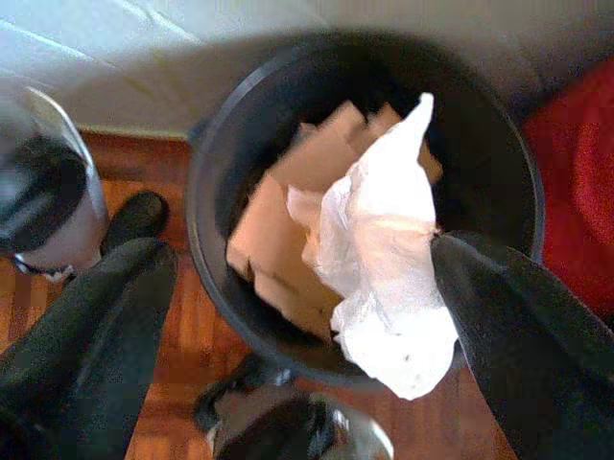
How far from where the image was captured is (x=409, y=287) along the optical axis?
10.5cm

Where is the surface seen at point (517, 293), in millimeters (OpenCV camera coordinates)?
(37, 12, 68)

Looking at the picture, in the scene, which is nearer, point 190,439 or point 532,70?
point 532,70

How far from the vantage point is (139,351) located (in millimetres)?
77

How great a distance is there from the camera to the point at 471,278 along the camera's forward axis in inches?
3.18

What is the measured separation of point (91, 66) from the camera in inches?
17.40

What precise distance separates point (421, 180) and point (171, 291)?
0.265ft

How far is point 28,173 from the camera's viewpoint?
0.247 metres

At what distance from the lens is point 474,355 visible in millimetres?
82

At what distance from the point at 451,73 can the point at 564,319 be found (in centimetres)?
35.6

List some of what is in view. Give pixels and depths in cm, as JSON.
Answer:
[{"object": "bin", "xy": [499, 163], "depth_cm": 34.9}, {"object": "tissue", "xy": [384, 287], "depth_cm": 10.9}]

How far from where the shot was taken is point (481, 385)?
81 mm

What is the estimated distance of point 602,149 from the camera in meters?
0.314

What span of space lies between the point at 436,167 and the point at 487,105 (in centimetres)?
8.9

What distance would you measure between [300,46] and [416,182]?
29.2 cm

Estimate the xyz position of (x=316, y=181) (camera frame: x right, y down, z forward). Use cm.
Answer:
(0.9, -4.5, 39.6)

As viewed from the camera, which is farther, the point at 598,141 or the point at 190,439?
the point at 190,439

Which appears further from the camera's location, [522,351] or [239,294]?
[239,294]
